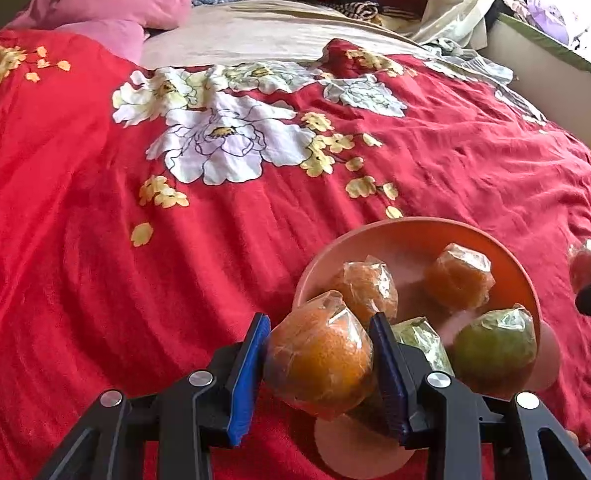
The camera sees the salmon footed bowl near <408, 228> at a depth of 18.4 centimetres.
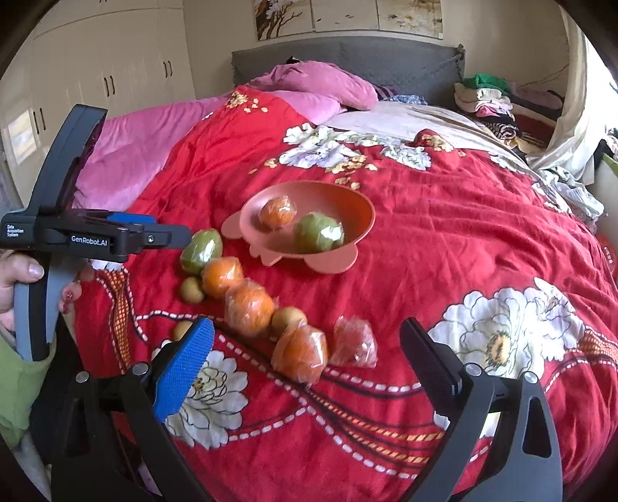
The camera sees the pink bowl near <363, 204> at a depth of 26.1 centimetres.
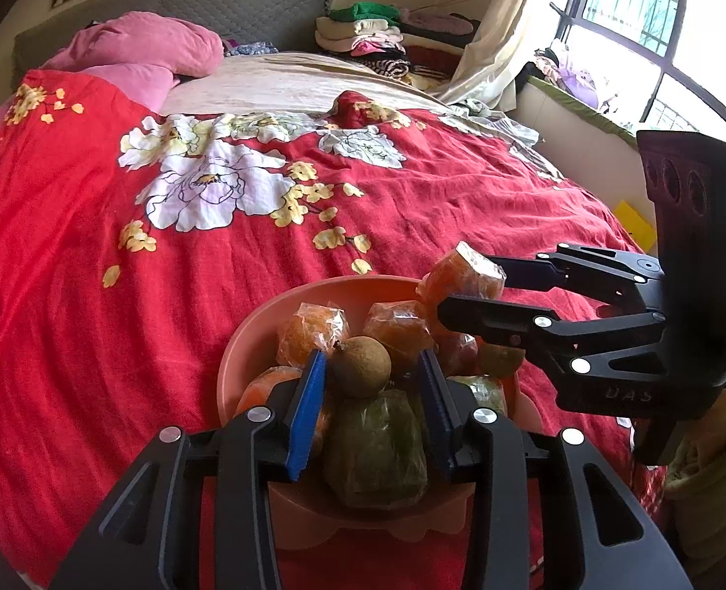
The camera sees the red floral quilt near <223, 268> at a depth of 17.5 centimetres.
